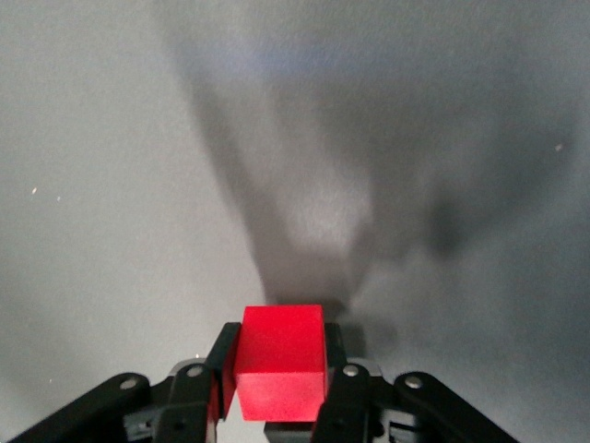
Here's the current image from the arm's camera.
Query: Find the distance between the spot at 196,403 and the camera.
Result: about 9.4 centimeters
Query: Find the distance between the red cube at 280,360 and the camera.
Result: about 13.2 centimeters
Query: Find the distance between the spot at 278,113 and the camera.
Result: about 13.2 centimeters
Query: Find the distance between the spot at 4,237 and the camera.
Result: about 19.5 centimeters
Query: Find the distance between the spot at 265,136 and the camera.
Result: about 13.7 centimeters
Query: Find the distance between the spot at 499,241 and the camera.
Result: about 14.0 centimeters
